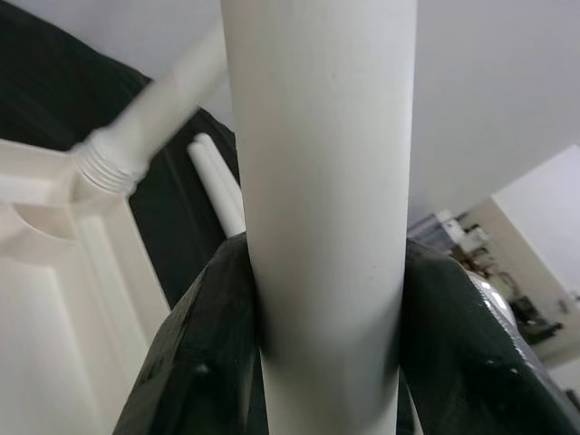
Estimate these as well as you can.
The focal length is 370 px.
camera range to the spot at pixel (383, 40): 2.4 inches.
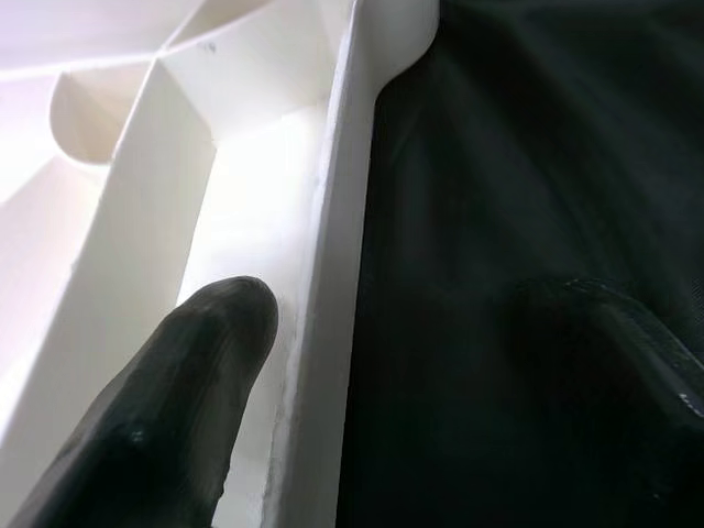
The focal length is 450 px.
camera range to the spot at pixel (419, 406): 4.0 inches.
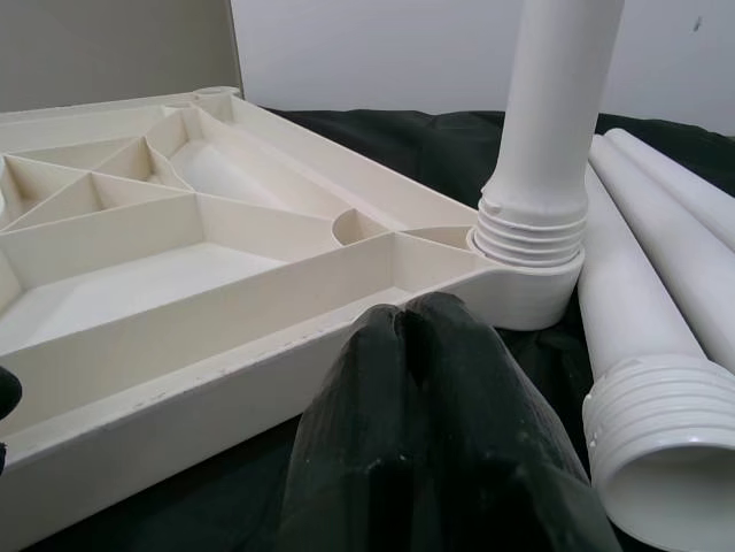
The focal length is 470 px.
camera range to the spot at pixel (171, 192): 9.6 inches.
